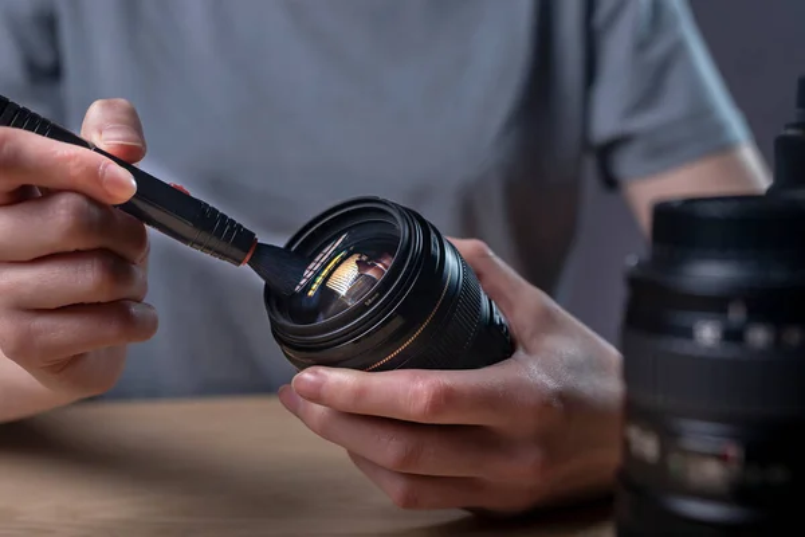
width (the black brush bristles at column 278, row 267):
0.6 in
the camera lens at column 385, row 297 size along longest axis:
3.3 in
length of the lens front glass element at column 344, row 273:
2.0 in
